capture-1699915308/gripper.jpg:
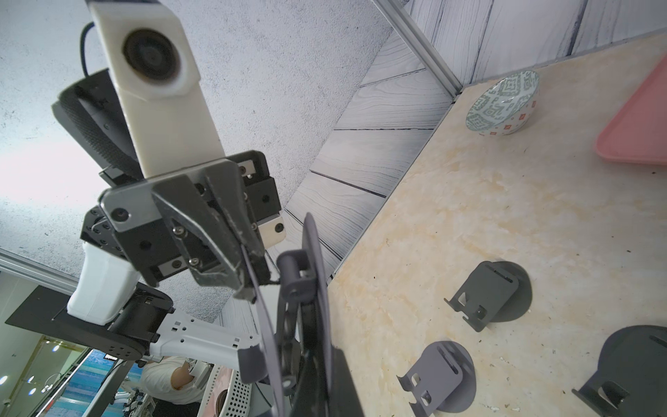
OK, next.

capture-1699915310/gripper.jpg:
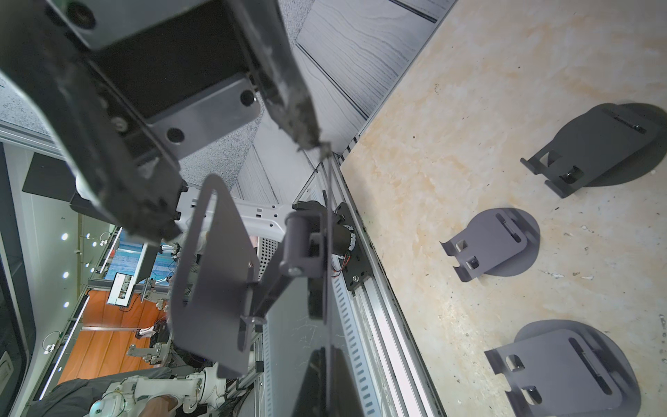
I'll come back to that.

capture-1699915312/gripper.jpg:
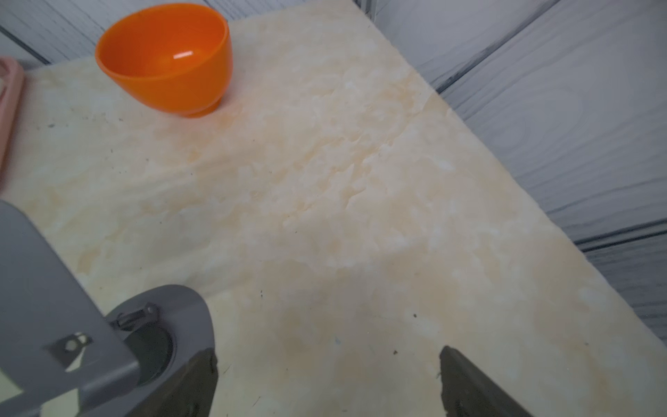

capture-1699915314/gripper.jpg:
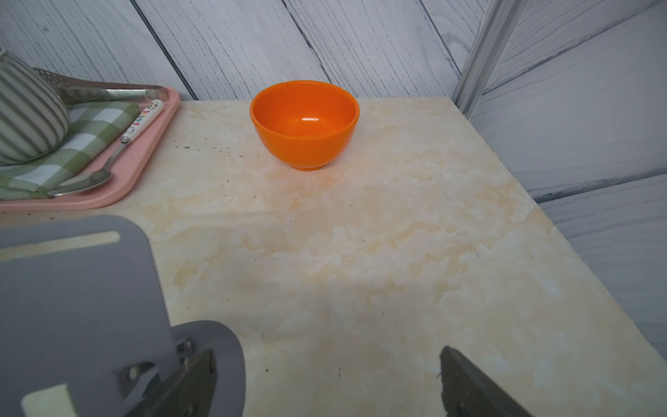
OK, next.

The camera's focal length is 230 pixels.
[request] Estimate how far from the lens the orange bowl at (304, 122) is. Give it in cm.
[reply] About 27.5 cm.
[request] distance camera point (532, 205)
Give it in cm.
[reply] Close to 25.7 cm.
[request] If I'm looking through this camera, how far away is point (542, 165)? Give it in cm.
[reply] About 29.8 cm from the camera.
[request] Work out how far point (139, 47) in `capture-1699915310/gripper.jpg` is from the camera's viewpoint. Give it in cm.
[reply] The camera is 8.4 cm from point (139, 47) in `capture-1699915310/gripper.jpg`.
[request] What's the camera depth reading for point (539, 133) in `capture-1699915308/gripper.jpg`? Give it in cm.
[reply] Its depth is about 35.2 cm.
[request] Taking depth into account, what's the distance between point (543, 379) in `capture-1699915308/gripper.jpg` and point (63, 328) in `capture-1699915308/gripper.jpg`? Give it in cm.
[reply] Straight line: 57.3 cm.
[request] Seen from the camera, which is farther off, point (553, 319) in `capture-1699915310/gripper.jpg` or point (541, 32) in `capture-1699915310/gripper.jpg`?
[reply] That would be point (541, 32) in `capture-1699915310/gripper.jpg`.
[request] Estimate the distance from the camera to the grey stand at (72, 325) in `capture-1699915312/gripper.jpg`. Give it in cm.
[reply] I'd say 7.9 cm.
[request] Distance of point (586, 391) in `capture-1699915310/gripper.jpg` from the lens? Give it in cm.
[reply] Maybe 20.1 cm.
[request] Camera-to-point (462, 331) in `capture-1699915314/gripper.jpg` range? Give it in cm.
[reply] It's about 17.4 cm away.
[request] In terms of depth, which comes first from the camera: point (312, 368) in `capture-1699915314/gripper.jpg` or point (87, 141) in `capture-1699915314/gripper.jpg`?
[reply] That would be point (312, 368) in `capture-1699915314/gripper.jpg`.
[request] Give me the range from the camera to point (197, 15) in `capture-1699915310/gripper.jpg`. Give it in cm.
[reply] 8.6 cm from the camera.
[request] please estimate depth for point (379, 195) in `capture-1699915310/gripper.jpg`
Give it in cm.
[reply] I'd say 48.2 cm.
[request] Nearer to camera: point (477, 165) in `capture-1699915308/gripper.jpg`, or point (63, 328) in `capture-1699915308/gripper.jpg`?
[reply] The closer one is point (63, 328) in `capture-1699915308/gripper.jpg`.
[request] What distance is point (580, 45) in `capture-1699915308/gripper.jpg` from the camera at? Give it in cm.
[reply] 37.1 cm.
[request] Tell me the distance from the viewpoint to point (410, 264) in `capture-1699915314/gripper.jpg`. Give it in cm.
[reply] 20.3 cm from the camera.
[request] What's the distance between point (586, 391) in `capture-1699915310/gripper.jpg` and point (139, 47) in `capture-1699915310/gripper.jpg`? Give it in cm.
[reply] 36.8 cm or so.
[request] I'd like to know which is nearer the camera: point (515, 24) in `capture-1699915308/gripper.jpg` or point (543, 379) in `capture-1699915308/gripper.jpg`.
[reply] Should be point (543, 379) in `capture-1699915308/gripper.jpg`.
